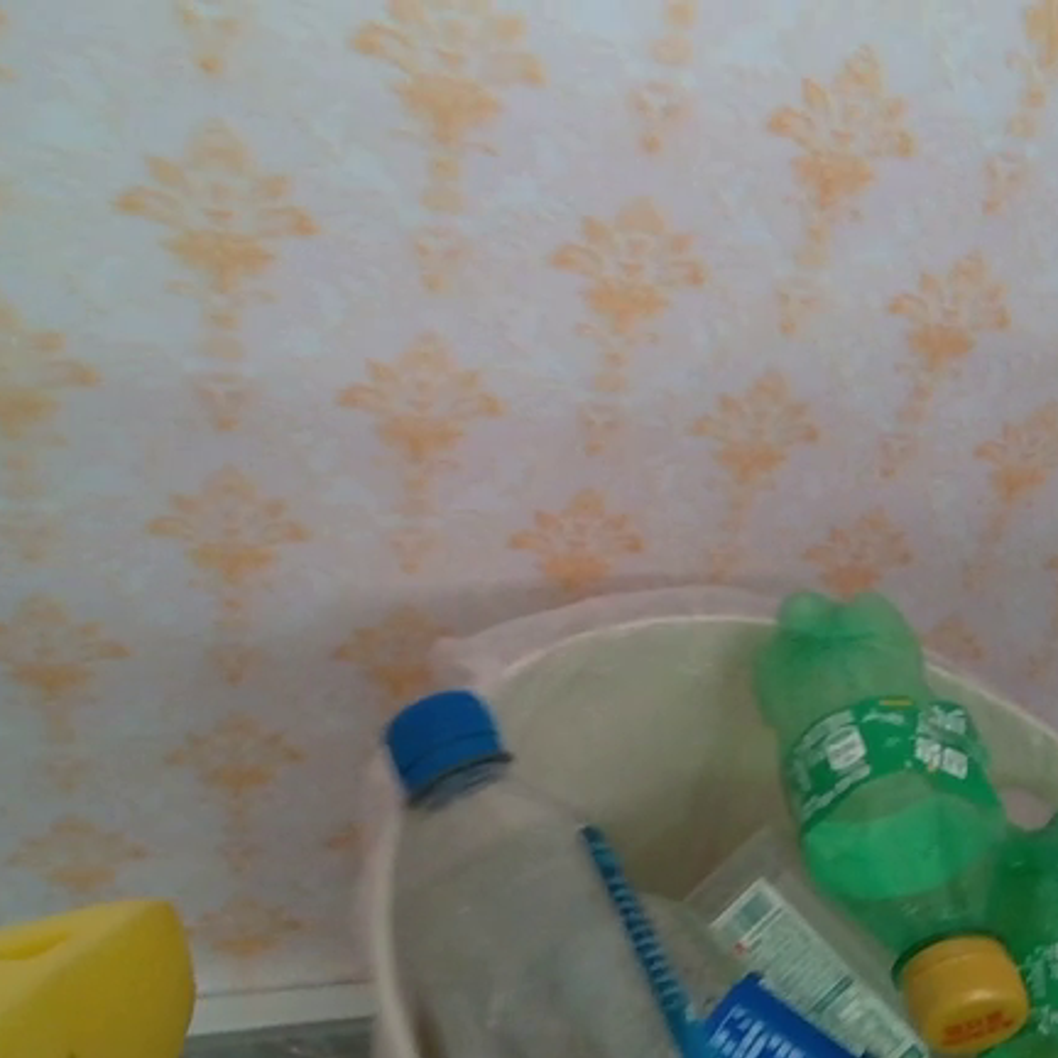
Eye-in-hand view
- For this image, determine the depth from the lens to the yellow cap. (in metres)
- roughly 0.240 meters
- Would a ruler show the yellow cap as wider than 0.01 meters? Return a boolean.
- true
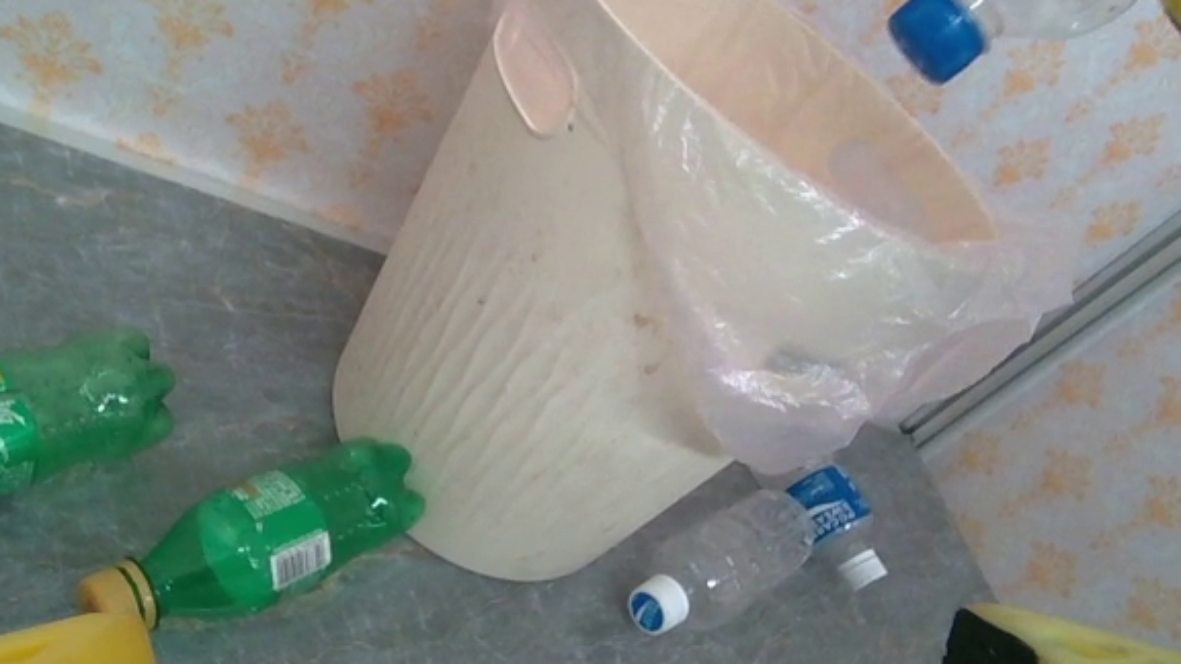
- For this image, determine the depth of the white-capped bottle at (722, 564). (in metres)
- roughly 0.502 meters
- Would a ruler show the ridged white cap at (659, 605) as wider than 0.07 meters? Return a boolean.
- false
